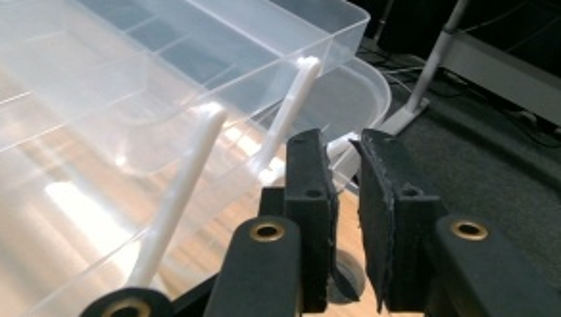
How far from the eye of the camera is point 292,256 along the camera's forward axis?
6.4cm

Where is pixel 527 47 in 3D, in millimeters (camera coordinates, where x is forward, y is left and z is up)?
(1581, -987, 445)

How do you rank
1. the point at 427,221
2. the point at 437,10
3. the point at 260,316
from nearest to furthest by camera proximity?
the point at 260,316
the point at 427,221
the point at 437,10

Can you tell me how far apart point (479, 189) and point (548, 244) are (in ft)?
0.895

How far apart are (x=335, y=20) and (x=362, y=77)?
0.068 metres

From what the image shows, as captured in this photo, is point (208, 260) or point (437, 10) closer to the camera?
point (208, 260)

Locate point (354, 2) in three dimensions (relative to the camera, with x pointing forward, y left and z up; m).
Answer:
(2.026, -0.371, 0.778)

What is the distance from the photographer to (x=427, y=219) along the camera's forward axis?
0.244ft

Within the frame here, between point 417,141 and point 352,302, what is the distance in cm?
136.0

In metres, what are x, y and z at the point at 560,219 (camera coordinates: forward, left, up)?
(1.414, -0.983, -0.217)

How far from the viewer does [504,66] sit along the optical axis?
4.587ft

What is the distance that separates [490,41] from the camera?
1.605m

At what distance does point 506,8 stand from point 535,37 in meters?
0.172

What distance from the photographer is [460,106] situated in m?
1.822

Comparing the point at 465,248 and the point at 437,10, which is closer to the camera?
the point at 465,248

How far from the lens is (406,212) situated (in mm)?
74

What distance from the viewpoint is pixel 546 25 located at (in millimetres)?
1484

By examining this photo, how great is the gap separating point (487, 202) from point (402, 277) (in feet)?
4.937

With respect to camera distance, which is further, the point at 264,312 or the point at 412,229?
the point at 412,229

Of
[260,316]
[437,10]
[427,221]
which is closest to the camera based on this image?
[260,316]

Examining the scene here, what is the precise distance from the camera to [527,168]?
62.66 inches

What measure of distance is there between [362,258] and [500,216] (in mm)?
1234

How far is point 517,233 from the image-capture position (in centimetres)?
133.3
